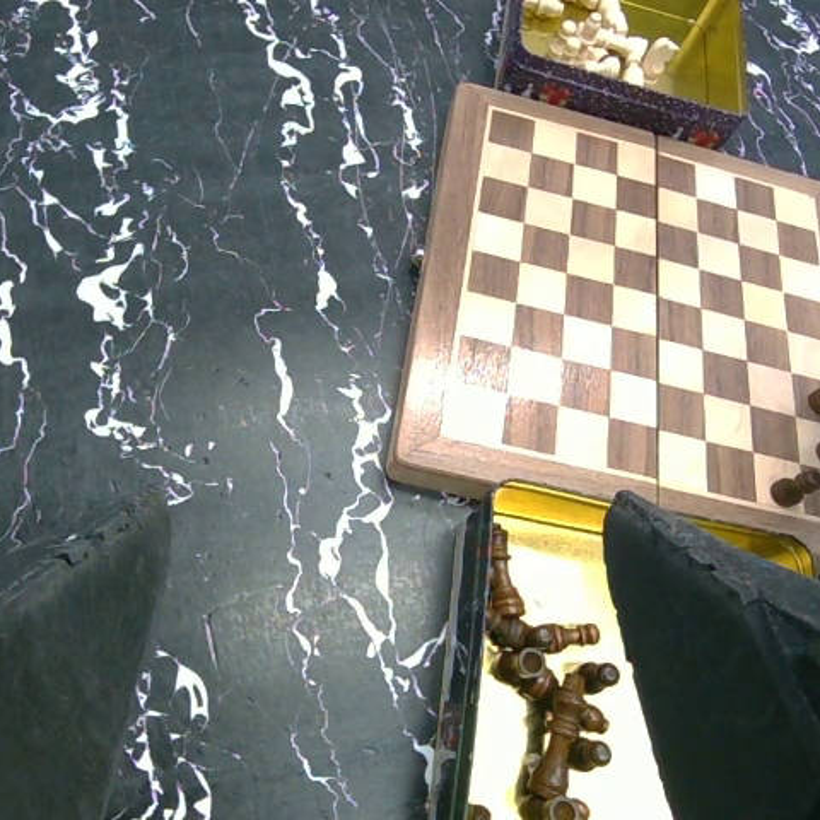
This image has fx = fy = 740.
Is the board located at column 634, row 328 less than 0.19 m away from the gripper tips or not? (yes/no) no
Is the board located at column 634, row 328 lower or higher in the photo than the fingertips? higher
